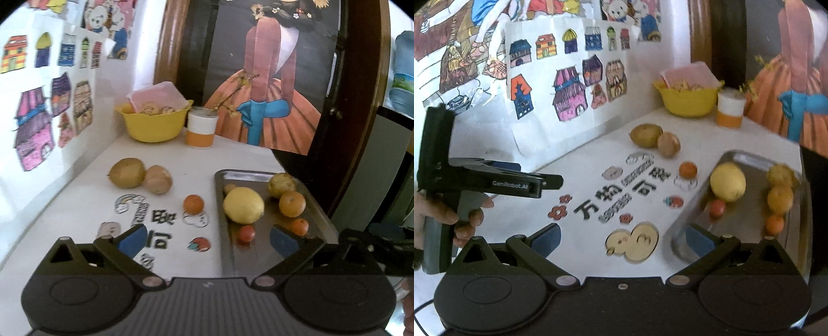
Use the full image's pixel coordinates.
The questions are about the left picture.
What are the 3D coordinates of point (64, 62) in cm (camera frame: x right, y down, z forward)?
(-22.7, -18.3, 19.4)

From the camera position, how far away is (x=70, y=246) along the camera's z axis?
73mm

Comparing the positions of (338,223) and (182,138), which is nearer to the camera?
(182,138)

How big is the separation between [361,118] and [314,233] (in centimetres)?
75.4

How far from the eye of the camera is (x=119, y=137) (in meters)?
0.520

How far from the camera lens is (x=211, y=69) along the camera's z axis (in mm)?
734

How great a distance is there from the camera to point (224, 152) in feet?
1.803

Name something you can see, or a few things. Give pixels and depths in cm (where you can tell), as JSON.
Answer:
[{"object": "small brownish fruit", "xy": [228, 187]}, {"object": "orange-and-white jar", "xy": [200, 128], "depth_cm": 50.4}, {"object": "lone small orange", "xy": [193, 204], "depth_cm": 29.2}, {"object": "little red tomato-like fruit", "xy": [246, 233], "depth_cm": 25.8}, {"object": "orange gown", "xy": [266, 77], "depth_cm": 75.1}, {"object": "white table", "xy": [155, 152], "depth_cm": 47.2}]

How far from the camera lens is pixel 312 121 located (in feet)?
2.788

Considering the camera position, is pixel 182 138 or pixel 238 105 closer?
pixel 182 138

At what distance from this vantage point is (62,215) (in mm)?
232

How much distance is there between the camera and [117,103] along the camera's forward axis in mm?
473

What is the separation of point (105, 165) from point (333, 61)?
3.528ft

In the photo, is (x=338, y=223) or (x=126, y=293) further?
(x=338, y=223)

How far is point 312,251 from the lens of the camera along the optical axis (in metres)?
0.082

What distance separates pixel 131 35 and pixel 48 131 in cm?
40.9

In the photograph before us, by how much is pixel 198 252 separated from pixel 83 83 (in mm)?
365

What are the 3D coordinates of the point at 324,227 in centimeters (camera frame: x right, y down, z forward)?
(20.8, 8.7, 29.2)
